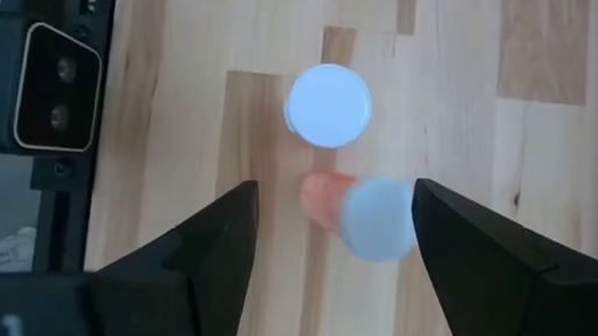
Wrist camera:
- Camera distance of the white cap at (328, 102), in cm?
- about 11.7 centimeters
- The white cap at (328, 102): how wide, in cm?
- about 2.6 centimeters
